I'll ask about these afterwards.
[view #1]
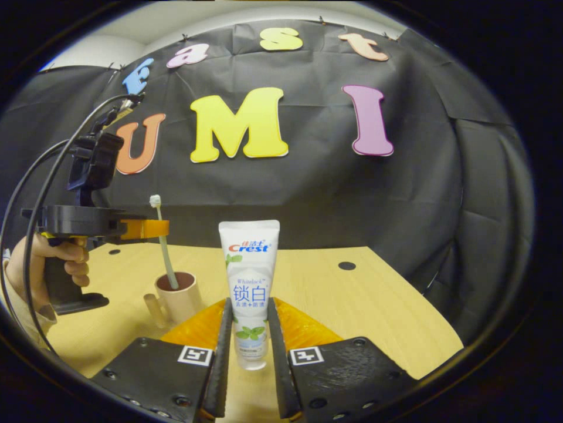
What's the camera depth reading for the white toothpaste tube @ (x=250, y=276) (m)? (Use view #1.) 0.114
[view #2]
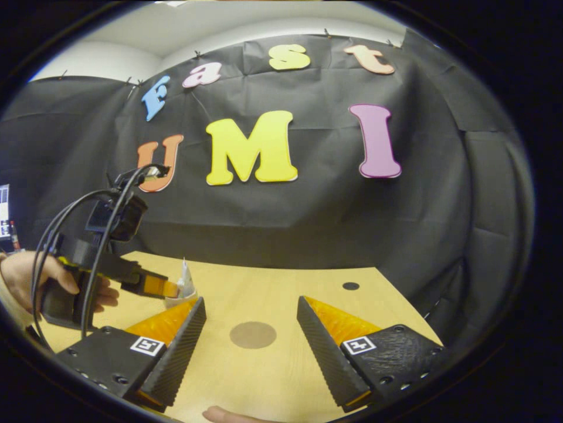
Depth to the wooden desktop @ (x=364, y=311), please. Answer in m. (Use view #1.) 0.315
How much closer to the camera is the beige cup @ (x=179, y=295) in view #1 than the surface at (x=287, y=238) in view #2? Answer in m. 0.408
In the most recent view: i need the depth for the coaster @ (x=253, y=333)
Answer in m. 0.311
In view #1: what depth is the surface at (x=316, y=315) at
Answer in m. 0.320
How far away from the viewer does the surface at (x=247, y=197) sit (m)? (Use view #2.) 0.658
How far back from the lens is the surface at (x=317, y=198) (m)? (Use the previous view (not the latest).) 0.604
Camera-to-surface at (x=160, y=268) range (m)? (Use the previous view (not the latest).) 0.456
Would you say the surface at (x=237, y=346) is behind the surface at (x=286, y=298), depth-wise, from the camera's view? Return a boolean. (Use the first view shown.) false
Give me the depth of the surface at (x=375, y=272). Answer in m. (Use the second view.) 0.590
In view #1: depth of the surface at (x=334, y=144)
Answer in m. 0.553
